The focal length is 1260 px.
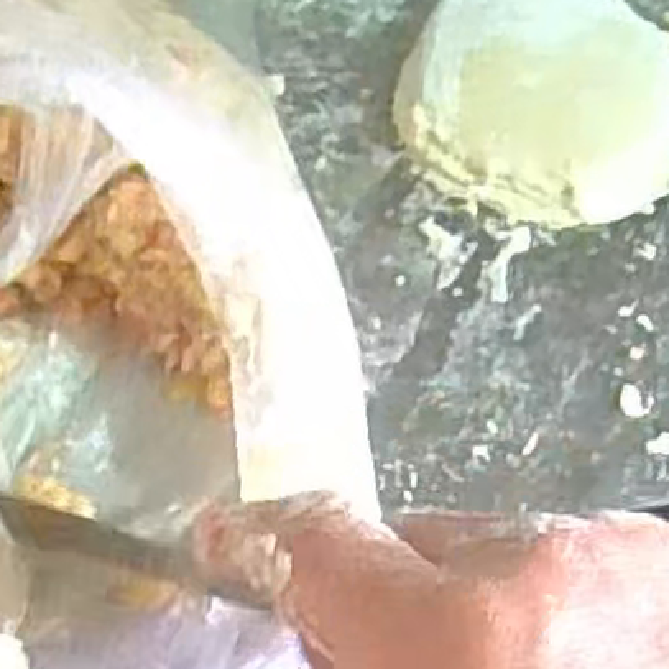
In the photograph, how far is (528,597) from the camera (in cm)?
20.7

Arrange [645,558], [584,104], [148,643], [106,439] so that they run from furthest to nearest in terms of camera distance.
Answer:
1. [584,104]
2. [106,439]
3. [148,643]
4. [645,558]

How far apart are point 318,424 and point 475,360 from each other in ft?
0.18

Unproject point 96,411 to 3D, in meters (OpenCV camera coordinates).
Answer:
(-0.063, 0.021, 0.334)

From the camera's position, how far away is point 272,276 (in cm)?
31.6

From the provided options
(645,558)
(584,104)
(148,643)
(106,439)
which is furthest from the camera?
(584,104)

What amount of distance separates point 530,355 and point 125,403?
110 mm

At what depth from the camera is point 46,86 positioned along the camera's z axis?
26.4cm

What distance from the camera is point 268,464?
306 millimetres

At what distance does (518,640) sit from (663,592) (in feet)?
0.12

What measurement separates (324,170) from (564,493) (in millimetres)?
123

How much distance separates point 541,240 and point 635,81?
5.9cm

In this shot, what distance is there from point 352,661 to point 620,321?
162 mm

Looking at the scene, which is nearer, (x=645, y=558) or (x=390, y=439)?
(x=645, y=558)

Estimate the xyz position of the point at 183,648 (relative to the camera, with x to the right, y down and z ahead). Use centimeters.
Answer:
(-3.6, 7.5, 29.7)

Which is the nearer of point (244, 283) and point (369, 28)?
point (244, 283)

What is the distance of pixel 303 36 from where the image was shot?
1.335 ft

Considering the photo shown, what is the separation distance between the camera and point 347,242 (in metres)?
0.37

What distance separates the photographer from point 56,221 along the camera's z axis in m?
0.31

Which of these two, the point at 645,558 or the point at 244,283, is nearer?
the point at 645,558

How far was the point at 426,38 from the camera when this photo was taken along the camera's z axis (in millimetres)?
386

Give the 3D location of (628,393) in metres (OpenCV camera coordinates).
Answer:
(0.079, 0.016, 0.335)

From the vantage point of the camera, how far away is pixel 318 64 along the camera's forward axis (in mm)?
400
